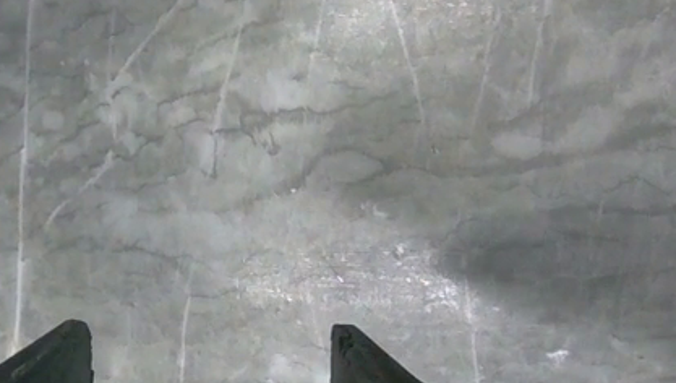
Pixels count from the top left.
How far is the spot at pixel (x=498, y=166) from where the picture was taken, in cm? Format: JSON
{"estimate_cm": 16.0}

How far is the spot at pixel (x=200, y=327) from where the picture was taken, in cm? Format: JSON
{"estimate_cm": 21.0}

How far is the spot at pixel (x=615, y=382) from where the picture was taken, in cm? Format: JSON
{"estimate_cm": 15.9}

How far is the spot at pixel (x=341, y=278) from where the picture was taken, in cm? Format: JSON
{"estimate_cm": 18.4}

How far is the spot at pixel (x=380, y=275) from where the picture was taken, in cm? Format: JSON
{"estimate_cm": 17.9}

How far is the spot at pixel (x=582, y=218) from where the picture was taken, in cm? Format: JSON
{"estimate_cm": 15.5}

